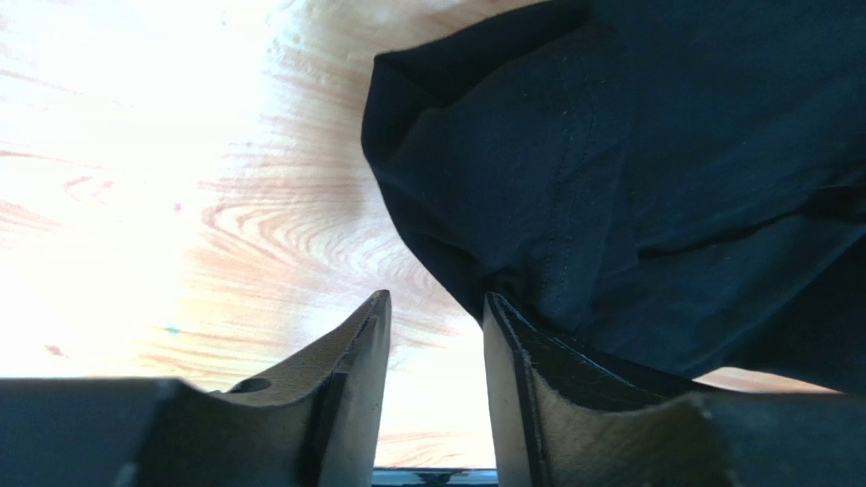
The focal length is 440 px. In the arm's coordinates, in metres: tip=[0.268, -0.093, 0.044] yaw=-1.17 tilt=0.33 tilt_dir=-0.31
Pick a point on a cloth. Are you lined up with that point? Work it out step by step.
Cloth: at (631, 172)
Going straight down, the gripper lands at: (428, 276)
Gap right in the image ≈ 0.085 m
Gap up in the image ≈ 0.026 m
Image right, in the arm's axes = (cos(yaw), sin(yaw)) = (cos(-1.17), sin(-1.17)) = (0.390, -0.921)
Image up, in the arm's axes = (-sin(yaw), cos(yaw)) = (0.921, 0.390)
Move = gap right × image right + gap up × image up = 0.085 × (0.390, -0.921) + 0.026 × (0.921, 0.390) = (0.057, -0.068) m
New position = tip + move = (0.268, -0.093) + (0.057, -0.068) = (0.325, -0.161) m
Distance to move = √(0.057² + (-0.068)²) = 0.089 m
Lined up (within 0.02 m)? 0.089 ≥ 0.02, so no
